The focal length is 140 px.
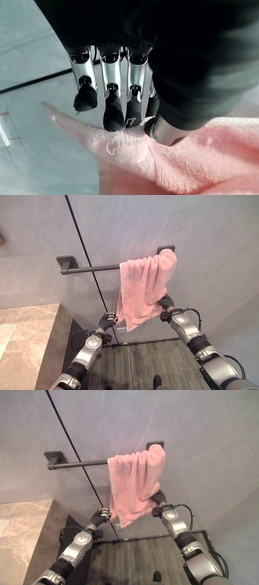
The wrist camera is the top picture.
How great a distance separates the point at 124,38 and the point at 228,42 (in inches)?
1.71

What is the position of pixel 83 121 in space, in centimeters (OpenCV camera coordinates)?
(-9.0, 4.7, 27.8)

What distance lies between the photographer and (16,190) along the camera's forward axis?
381 mm

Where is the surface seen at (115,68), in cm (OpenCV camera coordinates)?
(-1.4, -2.9, 15.4)

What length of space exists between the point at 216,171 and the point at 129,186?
13.4 centimetres

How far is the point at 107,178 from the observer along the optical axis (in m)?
0.25

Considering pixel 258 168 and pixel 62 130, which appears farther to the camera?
pixel 62 130

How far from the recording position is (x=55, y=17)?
7.1cm

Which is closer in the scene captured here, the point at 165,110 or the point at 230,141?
the point at 165,110

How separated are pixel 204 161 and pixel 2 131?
43.8 cm

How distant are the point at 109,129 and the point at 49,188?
34.8 cm

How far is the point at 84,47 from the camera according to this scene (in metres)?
0.11

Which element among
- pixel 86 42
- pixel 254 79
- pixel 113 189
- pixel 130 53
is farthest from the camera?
pixel 113 189

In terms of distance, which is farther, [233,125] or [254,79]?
[233,125]

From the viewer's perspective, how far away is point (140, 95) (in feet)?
0.52

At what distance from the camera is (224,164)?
0.19 metres

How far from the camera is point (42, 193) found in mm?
359

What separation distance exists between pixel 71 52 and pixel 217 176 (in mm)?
227

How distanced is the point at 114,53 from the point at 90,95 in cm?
4.4

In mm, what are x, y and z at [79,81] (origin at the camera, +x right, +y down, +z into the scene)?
(-47, -15, 140)

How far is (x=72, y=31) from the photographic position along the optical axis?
7.7 cm

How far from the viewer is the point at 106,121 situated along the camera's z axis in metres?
0.14

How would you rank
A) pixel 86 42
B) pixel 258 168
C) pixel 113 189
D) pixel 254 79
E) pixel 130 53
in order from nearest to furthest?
pixel 254 79
pixel 86 42
pixel 130 53
pixel 258 168
pixel 113 189
